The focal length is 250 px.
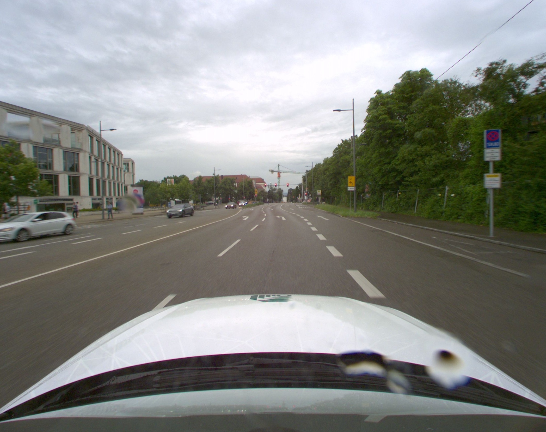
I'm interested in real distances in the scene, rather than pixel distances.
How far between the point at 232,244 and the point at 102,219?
78.3 ft

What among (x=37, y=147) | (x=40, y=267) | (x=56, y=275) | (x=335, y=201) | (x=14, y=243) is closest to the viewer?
(x=56, y=275)

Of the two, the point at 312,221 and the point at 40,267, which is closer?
the point at 40,267

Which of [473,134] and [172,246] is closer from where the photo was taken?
[172,246]

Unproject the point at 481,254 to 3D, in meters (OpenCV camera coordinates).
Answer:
(5.59, 1.00, 6.99)

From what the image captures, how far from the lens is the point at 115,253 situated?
7593mm

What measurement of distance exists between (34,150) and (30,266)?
42.5 metres

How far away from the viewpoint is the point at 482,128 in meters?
13.7

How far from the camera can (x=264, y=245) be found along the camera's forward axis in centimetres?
887

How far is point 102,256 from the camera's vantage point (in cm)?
721

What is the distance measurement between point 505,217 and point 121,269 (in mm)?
14303

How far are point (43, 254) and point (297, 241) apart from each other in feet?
27.9

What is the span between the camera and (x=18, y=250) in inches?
366

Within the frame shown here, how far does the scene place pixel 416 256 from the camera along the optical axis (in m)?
7.06

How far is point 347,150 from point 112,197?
54.6 metres

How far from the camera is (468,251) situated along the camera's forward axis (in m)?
7.41

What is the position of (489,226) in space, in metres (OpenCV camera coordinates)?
(10.03, 0.43, 12.03)

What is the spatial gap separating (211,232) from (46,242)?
7.43m

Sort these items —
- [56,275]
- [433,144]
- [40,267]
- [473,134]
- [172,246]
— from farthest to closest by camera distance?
[433,144], [473,134], [172,246], [40,267], [56,275]

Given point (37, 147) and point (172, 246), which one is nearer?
point (172, 246)

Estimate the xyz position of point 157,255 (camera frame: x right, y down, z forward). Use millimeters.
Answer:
(-3300, 1094, 7252)

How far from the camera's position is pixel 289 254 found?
7357mm

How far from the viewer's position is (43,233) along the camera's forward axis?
13279 millimetres
